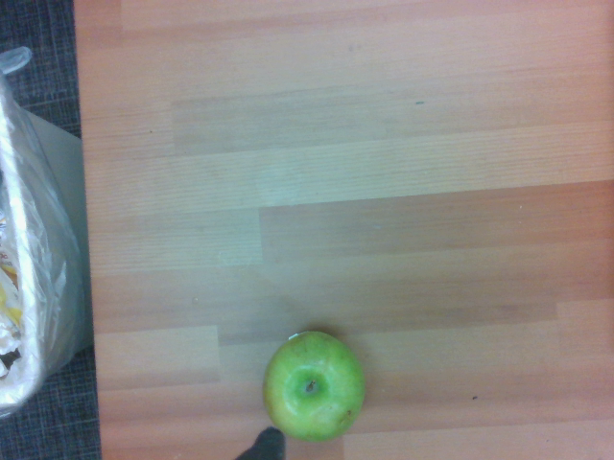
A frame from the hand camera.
Taking 80 centimetres as the threshold, is point (414,195) beyond it from the camera?
no
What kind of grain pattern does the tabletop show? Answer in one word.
Wood
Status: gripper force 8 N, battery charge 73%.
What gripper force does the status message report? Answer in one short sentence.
The gripper force is 8 N.
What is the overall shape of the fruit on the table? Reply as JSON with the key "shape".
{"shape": "round"}
Please tell me the depth of point (248,257) as seen from the camera. I need it in centimeters.
~42.2 centimetres
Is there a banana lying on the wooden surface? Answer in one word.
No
